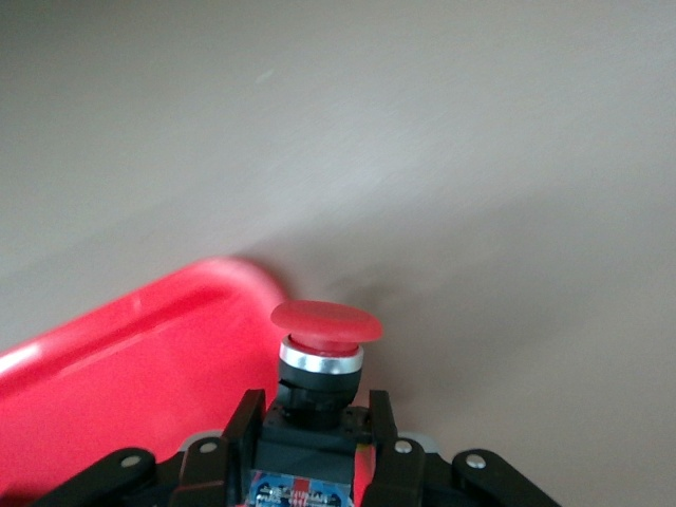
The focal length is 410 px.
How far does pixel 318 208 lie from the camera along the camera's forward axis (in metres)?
0.237

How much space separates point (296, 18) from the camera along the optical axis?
0.739ft

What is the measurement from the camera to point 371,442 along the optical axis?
13.4 cm

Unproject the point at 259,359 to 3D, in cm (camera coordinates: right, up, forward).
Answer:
(-4.9, -6.1, 24.7)

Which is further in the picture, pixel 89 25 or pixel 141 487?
pixel 89 25

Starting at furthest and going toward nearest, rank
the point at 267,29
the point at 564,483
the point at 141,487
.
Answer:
the point at 564,483 > the point at 267,29 > the point at 141,487

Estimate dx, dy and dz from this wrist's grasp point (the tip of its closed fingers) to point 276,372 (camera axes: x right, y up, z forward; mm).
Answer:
(-29, -7, 83)

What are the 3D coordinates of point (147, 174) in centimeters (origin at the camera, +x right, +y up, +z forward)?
(-11.2, 4.8, 23.6)

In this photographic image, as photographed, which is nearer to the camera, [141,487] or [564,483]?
[141,487]

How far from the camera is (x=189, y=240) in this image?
9.44 inches

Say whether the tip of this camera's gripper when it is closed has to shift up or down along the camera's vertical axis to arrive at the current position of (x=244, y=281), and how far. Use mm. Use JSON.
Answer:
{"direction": "up", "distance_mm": 50}

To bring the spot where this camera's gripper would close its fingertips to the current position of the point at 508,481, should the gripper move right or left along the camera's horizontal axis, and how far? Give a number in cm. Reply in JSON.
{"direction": "right", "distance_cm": 5.1}

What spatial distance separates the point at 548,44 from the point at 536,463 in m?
0.247

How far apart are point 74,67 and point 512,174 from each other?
25.7cm

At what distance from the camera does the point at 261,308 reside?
22.5 centimetres

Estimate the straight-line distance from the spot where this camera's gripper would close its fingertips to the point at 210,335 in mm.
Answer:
107

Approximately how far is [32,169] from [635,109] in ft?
1.140

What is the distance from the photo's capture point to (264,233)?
23.9 cm

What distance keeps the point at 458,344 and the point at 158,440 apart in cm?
19.4

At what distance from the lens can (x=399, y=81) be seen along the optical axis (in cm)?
22.9

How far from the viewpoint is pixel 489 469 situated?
4.09 inches

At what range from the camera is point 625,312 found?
0.787 feet

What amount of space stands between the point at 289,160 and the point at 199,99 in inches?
2.42

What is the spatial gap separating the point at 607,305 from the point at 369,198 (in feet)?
0.508

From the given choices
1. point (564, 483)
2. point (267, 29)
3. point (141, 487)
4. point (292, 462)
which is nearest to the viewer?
point (141, 487)

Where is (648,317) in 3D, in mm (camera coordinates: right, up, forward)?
(181, -35, 240)

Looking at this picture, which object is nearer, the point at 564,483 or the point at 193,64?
the point at 193,64
